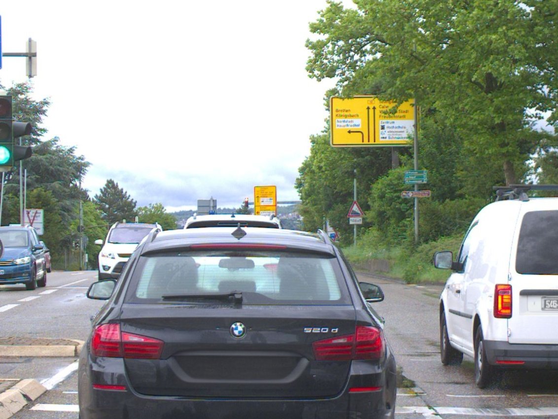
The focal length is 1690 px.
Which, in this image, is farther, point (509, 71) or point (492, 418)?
point (509, 71)

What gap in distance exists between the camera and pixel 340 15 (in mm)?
53488

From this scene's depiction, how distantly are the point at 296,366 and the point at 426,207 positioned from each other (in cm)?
5442

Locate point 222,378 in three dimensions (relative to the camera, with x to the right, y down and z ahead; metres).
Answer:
(-0.30, 0.88, 8.88)

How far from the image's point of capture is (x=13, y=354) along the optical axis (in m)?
19.0

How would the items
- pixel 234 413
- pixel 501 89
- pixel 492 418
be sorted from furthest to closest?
1. pixel 501 89
2. pixel 492 418
3. pixel 234 413

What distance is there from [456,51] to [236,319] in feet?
150

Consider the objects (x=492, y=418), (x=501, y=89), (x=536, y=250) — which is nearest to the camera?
(x=492, y=418)

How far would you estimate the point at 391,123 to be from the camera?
67430 millimetres

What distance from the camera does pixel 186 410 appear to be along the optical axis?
8722 mm

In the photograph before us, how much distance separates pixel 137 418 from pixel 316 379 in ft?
3.10

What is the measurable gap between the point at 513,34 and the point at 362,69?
819 centimetres

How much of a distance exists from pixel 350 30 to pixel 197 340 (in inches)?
1792

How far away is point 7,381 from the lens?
15.7m

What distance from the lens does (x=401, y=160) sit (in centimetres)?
7000

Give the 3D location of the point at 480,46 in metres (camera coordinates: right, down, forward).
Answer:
(6.33, -5.08, 53.28)

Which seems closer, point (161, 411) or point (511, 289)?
point (161, 411)

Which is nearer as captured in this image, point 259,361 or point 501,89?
point 259,361

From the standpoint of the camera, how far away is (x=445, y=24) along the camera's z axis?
5384 cm

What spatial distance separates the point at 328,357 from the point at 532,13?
41553mm

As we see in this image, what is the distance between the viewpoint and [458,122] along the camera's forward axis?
206 feet

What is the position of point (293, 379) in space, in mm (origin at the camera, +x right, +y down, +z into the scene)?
(77, 887, 8885)

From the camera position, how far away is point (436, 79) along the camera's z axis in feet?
177
